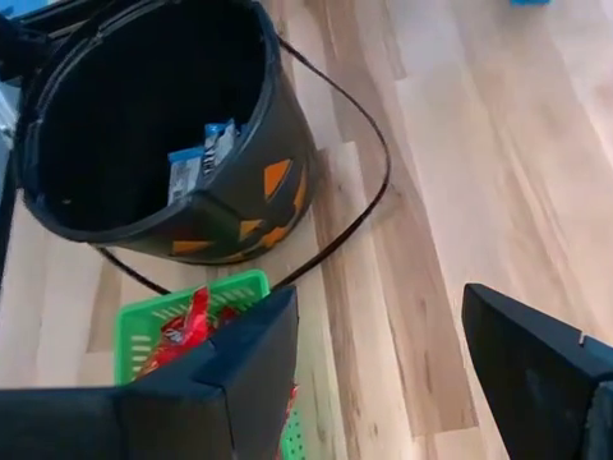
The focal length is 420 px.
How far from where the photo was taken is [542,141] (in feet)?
0.971

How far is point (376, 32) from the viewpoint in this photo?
0.384 metres

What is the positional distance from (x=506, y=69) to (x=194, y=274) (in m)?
0.309

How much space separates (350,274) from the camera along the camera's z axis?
1.026ft

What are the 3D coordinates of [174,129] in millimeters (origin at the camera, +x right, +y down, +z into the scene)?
(-113, -87, 372)

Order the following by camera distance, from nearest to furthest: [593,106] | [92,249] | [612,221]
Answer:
[612,221]
[593,106]
[92,249]

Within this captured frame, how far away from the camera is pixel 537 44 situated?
0.324m

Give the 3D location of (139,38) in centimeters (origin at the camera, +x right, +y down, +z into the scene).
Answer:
(-11.8, -13.7, 30.9)

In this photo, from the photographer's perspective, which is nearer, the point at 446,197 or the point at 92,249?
the point at 446,197

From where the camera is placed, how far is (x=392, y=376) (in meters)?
0.277

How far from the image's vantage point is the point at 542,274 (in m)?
0.266

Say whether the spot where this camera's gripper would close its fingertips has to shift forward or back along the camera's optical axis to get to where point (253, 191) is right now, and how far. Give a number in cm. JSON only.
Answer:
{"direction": "forward", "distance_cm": 13.6}

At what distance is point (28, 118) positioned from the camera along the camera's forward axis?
11.19 inches

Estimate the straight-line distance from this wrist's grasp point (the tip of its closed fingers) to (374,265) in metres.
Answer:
0.203

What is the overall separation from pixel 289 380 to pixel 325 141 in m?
0.289

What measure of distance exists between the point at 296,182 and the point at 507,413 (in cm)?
21.9

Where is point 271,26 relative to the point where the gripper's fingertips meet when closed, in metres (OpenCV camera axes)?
(-0.041, -0.133, 0.127)

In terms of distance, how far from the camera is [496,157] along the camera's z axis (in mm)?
304

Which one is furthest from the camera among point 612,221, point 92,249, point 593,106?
point 92,249

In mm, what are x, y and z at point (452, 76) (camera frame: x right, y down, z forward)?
(124, -131, 341)

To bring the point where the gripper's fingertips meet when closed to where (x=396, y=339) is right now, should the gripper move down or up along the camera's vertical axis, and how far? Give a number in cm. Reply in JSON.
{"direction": "down", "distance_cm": 5.7}

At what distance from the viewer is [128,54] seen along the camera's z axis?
0.314m

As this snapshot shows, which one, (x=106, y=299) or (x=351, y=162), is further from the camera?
(x=106, y=299)

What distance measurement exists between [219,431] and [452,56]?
367 mm

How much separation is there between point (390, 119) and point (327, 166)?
0.218 ft

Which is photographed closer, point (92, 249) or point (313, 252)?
point (313, 252)

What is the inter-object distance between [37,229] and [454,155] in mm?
405
